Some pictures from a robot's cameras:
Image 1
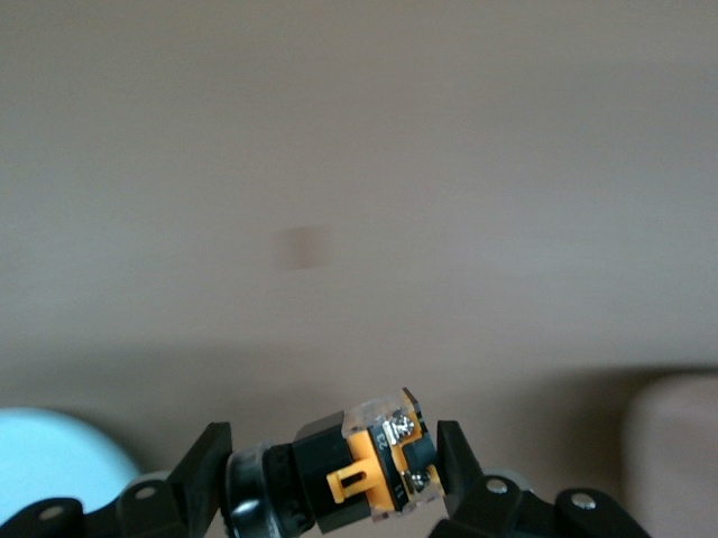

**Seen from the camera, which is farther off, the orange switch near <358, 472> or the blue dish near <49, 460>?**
The blue dish

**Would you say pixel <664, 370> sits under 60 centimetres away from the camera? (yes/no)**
Yes

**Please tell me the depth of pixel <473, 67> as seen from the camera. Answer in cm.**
32 centimetres

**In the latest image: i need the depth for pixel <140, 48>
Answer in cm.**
31 centimetres

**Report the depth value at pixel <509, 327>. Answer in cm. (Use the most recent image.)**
31 centimetres

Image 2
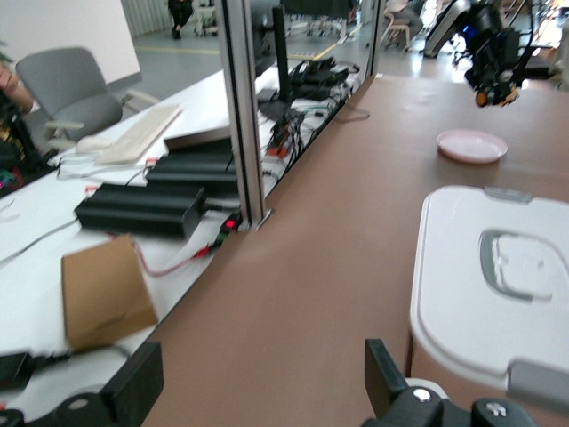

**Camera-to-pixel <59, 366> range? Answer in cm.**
48 centimetres

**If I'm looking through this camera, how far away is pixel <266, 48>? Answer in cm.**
123 centimetres

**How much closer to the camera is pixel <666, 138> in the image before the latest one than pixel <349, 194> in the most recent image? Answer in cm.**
50 centimetres

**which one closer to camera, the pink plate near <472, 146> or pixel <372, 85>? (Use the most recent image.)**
The pink plate near <472, 146>

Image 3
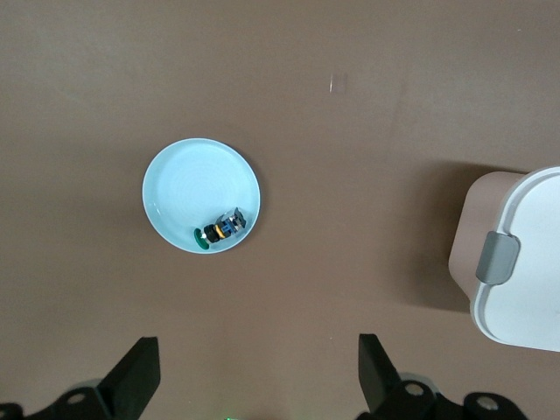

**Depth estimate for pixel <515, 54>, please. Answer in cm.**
48 centimetres

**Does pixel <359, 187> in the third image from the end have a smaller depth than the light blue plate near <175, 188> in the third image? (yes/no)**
Yes

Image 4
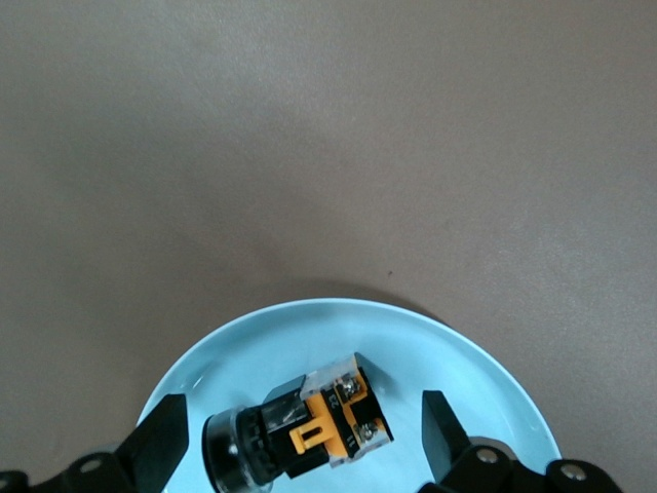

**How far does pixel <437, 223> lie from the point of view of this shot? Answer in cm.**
17 centimetres

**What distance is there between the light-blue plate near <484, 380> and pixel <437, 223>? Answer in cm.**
7 centimetres

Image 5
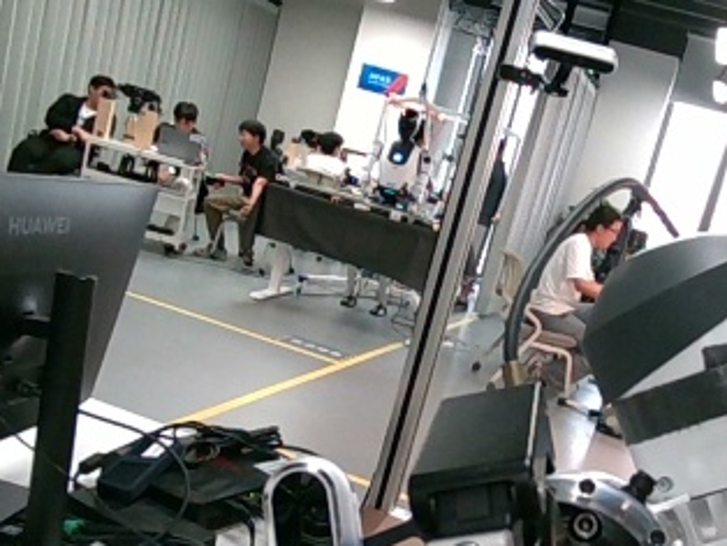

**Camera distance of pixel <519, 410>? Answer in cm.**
22 centimetres

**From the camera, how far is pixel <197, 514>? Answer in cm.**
115 centimetres

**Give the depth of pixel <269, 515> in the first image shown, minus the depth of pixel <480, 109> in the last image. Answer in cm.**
-111 centimetres

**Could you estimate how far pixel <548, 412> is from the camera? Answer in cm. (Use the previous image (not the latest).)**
17 centimetres

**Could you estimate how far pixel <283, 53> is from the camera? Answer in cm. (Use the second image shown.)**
122 centimetres

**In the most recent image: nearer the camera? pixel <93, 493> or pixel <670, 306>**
Pixel <670, 306>

